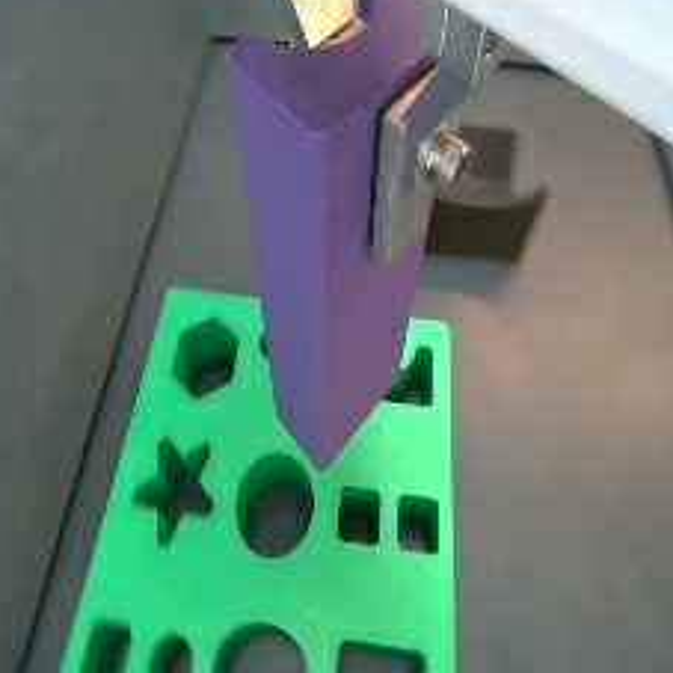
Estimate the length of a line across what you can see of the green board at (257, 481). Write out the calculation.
Actual size ≈ 22.6 cm
Edges: (117, 481), (449, 481)
Size in pixels = 449 - 117 = 332 px
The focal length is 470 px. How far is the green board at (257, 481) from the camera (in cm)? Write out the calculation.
Distance = focal length × actual size / size in pixels = 470 × 22.6 / 332 = 32.0 cm
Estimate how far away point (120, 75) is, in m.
0.471
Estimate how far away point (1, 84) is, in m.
0.377
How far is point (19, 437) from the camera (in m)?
0.334
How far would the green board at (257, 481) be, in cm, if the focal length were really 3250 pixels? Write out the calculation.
Distance = focal length × actual size / size in pixels = 3250 × 22.6 / 332 = 221.2 cm
